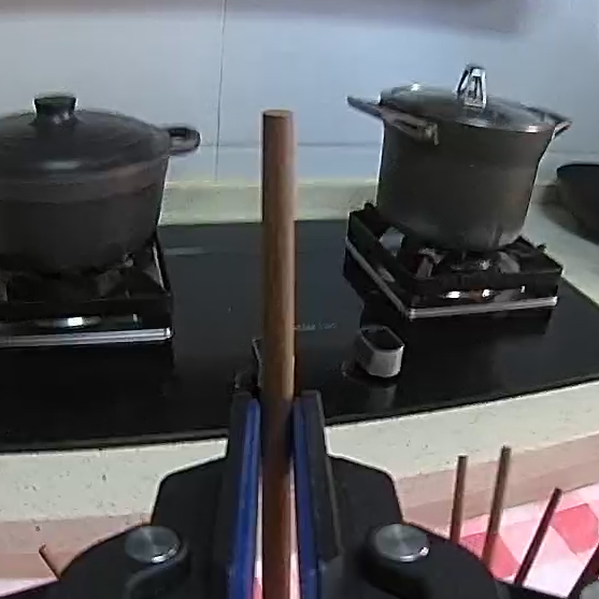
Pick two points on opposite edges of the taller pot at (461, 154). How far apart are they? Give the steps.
True span ≈ 20.8 cm
Edges: (405, 230), (479, 67)
Apparent span = √((479 − 405)² + (230 − 67)²) = 179 px
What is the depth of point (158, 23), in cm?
88.4
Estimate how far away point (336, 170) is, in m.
1.047
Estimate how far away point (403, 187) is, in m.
0.740
